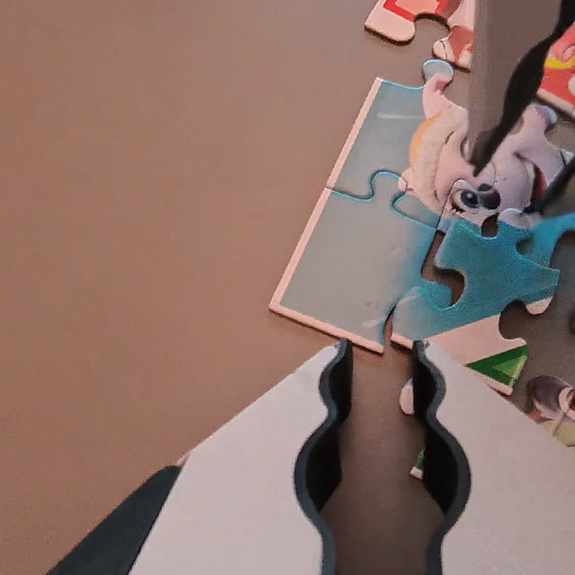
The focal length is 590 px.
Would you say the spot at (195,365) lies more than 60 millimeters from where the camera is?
Yep

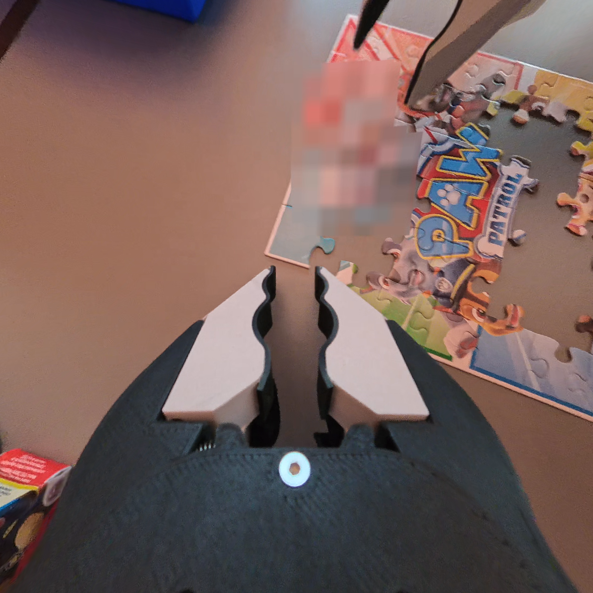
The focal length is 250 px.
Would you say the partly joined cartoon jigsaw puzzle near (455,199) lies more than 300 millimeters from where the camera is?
Nope

